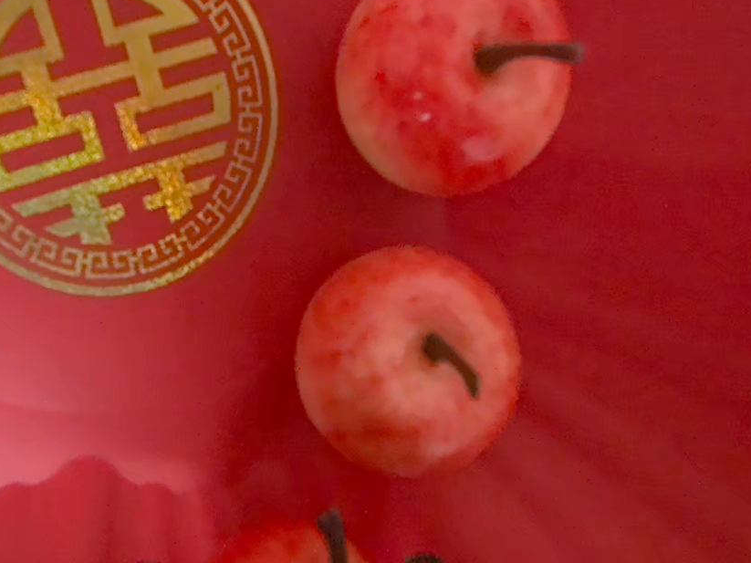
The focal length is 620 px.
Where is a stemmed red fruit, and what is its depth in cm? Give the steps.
Location: (455, 53)
Endpoints: (347, 28), (561, 114)
Size in pixels = √((561 − 347)² + (114 − 28)²) = 231 px
Real size ≈ 3.4 cm
Distance = focal length × real size / size in pixels = 620 × 3.4 / 231 = 9.1 cm
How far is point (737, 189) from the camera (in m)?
0.095
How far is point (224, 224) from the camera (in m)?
0.111
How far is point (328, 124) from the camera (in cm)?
11.1
